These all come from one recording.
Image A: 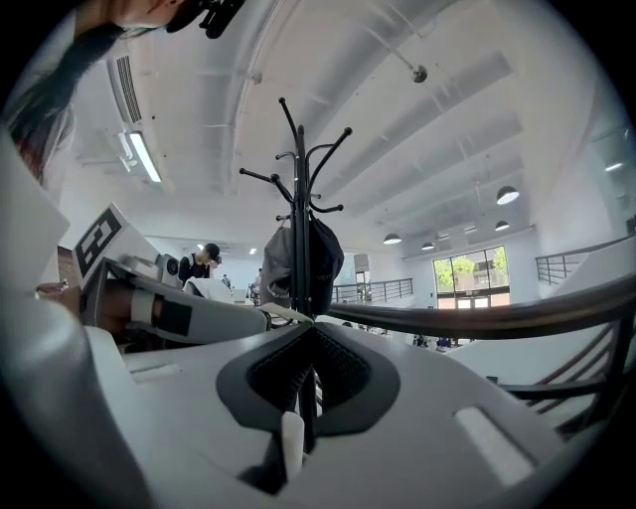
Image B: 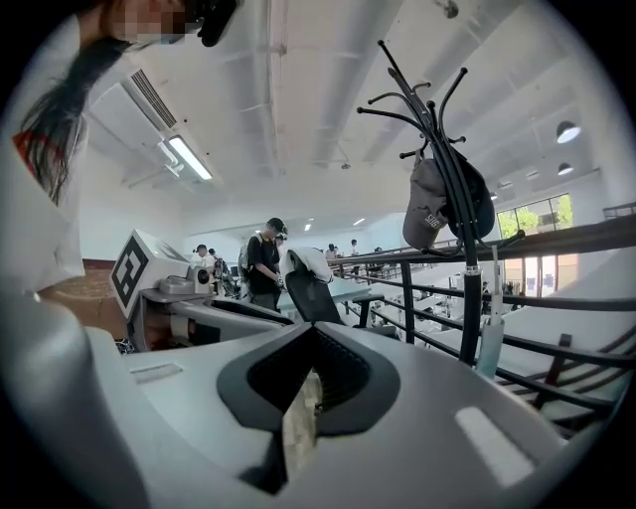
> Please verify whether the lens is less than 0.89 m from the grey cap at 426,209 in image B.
yes
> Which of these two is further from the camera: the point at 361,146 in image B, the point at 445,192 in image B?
point at 361,146 in image B
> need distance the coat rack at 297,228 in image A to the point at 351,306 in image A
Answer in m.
0.45
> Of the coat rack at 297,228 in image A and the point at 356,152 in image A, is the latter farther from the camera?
yes
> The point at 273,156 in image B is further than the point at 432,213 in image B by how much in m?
2.63
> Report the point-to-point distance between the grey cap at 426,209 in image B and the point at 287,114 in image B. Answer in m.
2.93
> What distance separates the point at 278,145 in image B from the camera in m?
2.65
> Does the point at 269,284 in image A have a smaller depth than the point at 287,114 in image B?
yes
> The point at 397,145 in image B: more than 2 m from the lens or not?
yes
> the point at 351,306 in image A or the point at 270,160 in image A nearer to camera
point at 351,306 in image A
